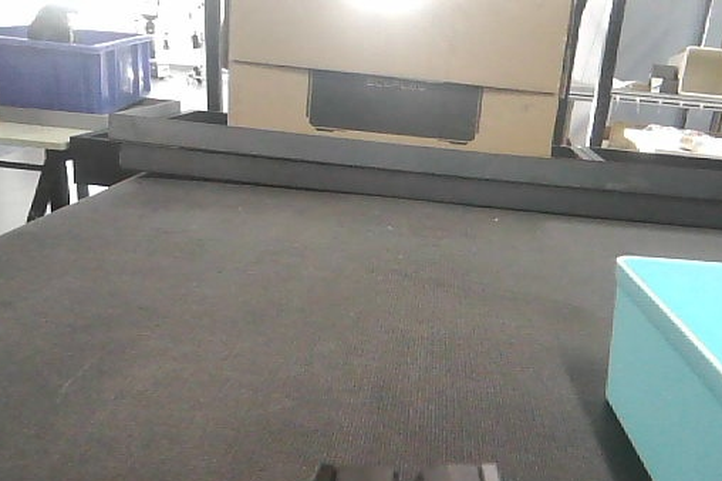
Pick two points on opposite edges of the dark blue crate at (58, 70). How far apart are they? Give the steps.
Real size ≈ 14.4 cm
Edge pixels: (56, 110), (61, 42)
Size in the image = √((61 − 56)² + (110 − 42)²) = 68 px
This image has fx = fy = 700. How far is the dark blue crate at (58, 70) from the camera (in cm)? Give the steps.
Depth = focal length × real size / size in the image = 700 × 14.4 / 68 = 148.2 cm
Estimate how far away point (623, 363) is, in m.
0.46
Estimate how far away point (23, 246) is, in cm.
69.3
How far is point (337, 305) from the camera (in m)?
0.61
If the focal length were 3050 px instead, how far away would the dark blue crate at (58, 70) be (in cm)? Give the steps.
Depth = focal length × real size / size in the image = 3050 × 14.4 / 68 = 645.9 cm
